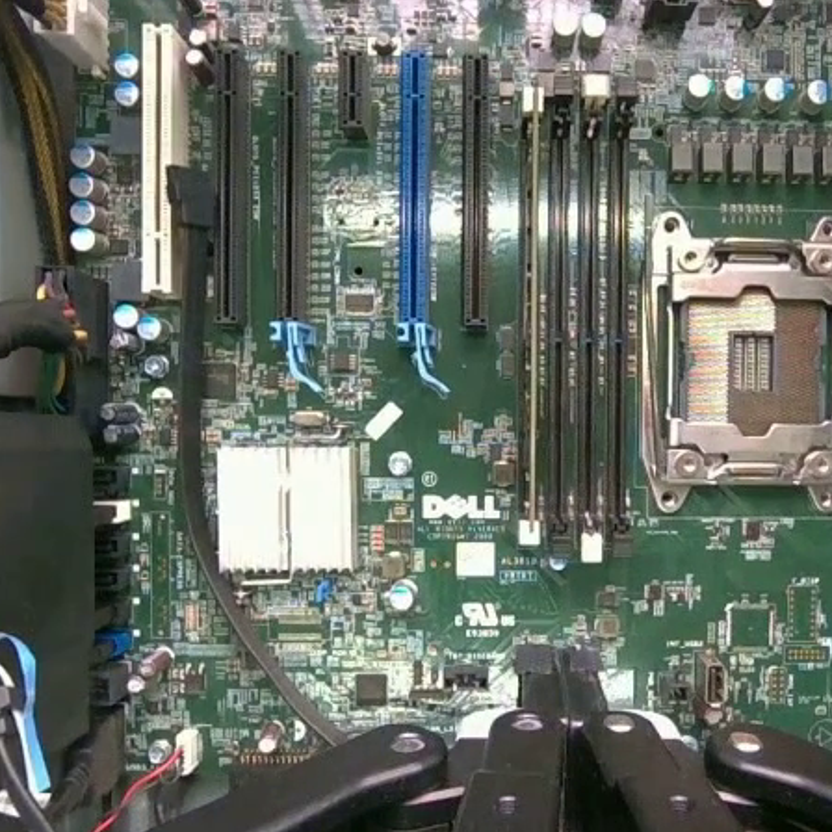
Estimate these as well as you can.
**Question:** Can the hand, opened 80 mm, get around the heatsink at column 285, row 496? Return a boolean.
**Answer:** true

**Question:** Compute the depth of the heatsink at column 285, row 496 in camera coordinates. (Unit: millimeters)
**Answer:** I'd say 242 mm.

**Question:** How far off is the motherboard at column 572, row 370 from whoever took this picture? (Unit: millimeters)
**Answer:** 252 mm from the camera.

**Question:** Let me check the distance from the heatsink at column 285, row 496 to the motherboard at column 572, row 370. (Unit: millimeters)
**Answer:** Estimated: 105 mm.

